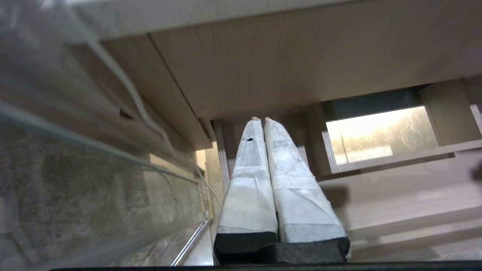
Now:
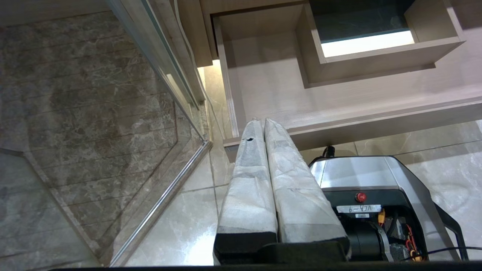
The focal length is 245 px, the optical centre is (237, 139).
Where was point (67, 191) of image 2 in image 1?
out of view
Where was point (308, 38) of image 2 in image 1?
[318, 138]
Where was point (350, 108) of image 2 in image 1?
[360, 202]
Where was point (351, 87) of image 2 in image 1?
[362, 178]
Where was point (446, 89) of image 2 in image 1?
[465, 179]
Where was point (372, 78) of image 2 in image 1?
[385, 167]
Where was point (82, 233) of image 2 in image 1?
out of view
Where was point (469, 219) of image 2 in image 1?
out of view
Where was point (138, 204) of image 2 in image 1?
out of view
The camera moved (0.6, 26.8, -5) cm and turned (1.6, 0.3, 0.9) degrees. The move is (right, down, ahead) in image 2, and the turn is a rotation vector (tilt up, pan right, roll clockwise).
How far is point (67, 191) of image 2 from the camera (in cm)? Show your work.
In image 1: out of view, so can't triangulate
Depth: about 77.8 cm
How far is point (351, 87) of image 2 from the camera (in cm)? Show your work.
In image 1: (362, 178)
Lens distortion: small
Corrected for the turn = (362, 178) rotated by (-1.6, -0.3, -0.9) degrees = (362, 183)
Disparity in y = 183 - 87 = 96 px
Pixels from centre = 183 - 139 = 44 px
Depth = (focal length * move down - pixels from centre * move ahead) / disparity = (245 * 26.8 - 44 * (-5)) / 96 = (6566 - (-220)) / 96 = 6786 / 96 = 70.7 cm
